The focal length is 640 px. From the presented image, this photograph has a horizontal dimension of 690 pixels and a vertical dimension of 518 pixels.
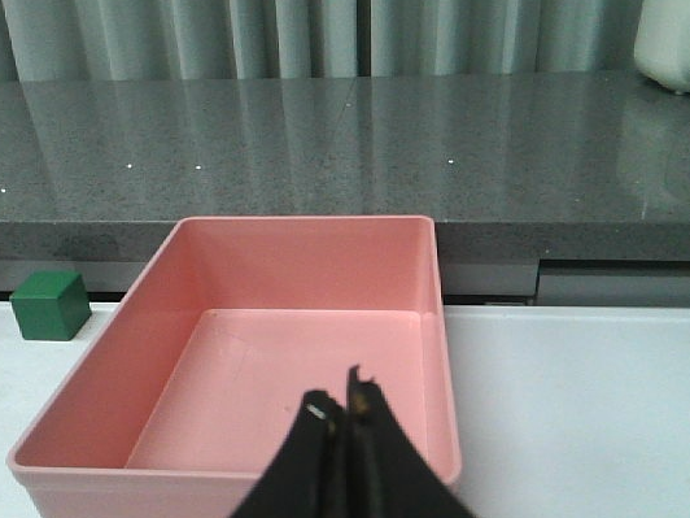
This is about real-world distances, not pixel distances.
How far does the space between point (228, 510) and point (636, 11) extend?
1087 millimetres

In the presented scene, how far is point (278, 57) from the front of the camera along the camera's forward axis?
1.180 m

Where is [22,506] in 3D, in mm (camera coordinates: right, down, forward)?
(-222, 171, 439)

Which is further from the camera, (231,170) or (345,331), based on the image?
(231,170)

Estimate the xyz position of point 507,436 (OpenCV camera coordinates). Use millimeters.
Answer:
(122, 133, 482)

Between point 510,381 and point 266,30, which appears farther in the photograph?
point 266,30

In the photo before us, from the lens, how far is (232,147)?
2.643ft

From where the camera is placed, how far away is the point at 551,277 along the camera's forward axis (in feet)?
2.077

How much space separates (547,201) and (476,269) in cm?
9.6

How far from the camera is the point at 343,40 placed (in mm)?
1127

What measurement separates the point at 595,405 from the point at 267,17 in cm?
90.9

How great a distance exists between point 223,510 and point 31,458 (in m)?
0.115

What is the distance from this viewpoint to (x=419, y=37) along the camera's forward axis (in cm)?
113.6

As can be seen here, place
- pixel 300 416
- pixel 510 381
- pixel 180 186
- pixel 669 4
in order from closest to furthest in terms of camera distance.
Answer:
pixel 300 416 < pixel 510 381 < pixel 180 186 < pixel 669 4

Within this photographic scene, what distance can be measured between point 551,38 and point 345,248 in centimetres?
74.5

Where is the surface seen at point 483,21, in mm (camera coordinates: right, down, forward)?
(239, -411, 1121)

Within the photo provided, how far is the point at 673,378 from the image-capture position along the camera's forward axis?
53.4 centimetres

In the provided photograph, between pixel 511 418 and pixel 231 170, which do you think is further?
pixel 231 170

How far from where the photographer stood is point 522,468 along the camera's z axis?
1.493ft

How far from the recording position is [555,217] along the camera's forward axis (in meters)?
0.603

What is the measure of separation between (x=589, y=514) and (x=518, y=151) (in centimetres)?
45.9

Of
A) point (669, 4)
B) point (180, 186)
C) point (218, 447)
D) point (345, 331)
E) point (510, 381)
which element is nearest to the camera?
point (218, 447)

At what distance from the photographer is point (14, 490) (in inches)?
17.80
